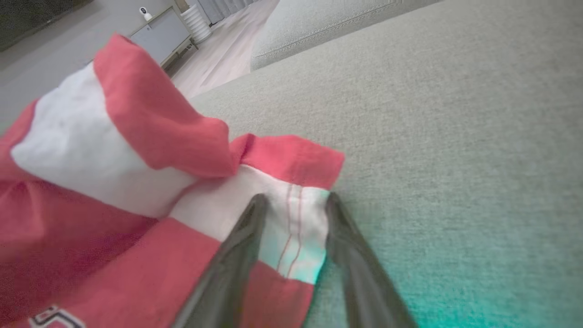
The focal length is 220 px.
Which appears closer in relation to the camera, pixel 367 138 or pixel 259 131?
pixel 367 138

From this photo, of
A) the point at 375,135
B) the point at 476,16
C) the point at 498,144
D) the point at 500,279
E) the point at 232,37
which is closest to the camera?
the point at 500,279

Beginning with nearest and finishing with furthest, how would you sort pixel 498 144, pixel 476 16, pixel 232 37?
pixel 498 144 → pixel 476 16 → pixel 232 37

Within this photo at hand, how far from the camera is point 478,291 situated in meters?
0.070

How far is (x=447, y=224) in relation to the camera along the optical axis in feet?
0.279

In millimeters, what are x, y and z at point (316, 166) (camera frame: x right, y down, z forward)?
(11, -7, 103)

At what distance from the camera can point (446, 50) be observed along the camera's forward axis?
0.473 feet

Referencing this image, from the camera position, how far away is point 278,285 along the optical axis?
94 millimetres

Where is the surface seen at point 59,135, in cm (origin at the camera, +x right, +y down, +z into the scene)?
(-8.5, -1.7, 7.8)

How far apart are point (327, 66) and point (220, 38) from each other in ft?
9.505

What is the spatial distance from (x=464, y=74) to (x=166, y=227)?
17.9 centimetres

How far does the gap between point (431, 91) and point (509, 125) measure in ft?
0.147

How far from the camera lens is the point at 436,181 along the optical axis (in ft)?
0.315

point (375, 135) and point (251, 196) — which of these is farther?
point (375, 135)

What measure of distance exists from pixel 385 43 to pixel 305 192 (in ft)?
0.551

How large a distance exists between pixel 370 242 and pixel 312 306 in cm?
3.5

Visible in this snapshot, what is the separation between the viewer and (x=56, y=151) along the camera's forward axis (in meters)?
0.077

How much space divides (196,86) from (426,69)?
192.5cm

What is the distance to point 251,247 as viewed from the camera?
82 millimetres

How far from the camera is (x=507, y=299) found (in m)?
0.066

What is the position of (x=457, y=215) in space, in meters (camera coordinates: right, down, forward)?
(0.064, 0.013, 0.085)

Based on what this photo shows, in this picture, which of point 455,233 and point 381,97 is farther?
point 381,97

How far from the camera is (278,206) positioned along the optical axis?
103 millimetres
